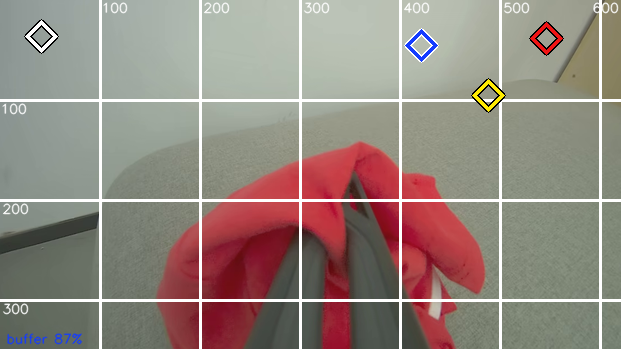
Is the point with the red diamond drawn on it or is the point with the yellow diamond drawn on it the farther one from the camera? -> the point with the red diamond drawn on it
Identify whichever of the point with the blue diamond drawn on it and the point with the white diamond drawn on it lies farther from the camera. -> the point with the blue diamond drawn on it
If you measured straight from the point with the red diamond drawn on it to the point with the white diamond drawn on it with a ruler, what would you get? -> 1.224 m
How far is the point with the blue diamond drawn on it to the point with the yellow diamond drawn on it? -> 0.268 m
